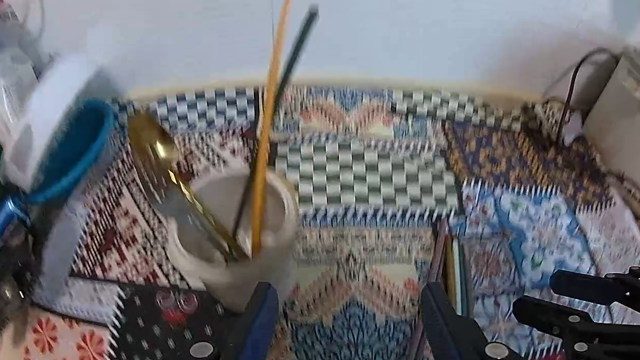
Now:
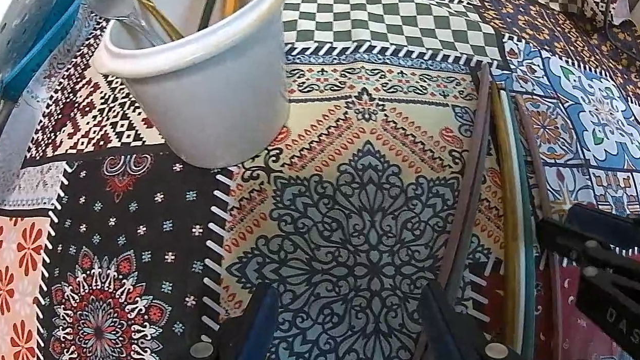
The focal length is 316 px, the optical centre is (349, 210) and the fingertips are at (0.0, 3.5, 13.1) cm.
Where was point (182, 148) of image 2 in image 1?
[222, 298]
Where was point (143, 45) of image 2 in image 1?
[203, 250]
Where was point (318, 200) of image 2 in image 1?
[320, 338]
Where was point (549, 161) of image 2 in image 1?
[488, 293]
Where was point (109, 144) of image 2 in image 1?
[158, 281]
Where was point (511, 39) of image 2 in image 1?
[469, 184]
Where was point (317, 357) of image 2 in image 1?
out of view
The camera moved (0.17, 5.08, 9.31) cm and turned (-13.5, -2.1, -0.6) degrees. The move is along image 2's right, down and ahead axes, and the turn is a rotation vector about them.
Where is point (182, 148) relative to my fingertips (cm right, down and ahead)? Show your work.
In image 1: (222, 298)
Lens distortion: too large to triangulate
Depth by eye ~ 15.1 cm
Right of the camera ~ -9.1 cm
Down from the camera ~ -3.3 cm
From the fingertips = (right, down, depth) - fingertips = (-9.1, -3.3, 15.1) - (0.0, 3.5, 13.1) = (-9.1, -6.8, 2.0) cm
If I closed now, would that point be between the fingertips? no
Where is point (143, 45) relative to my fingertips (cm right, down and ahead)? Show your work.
In image 1: (203, 250)
Lens distortion: too large to triangulate
Depth by eye ~ 11.4 cm
Right of the camera ~ -10.1 cm
Down from the camera ~ -8.1 cm
From the fingertips = (right, down, depth) - fingertips = (-10.1, -8.1, 11.4) - (0.0, 3.5, 13.1) = (-10.1, -11.6, -1.7) cm
If I closed now, would that point be between the fingertips? no
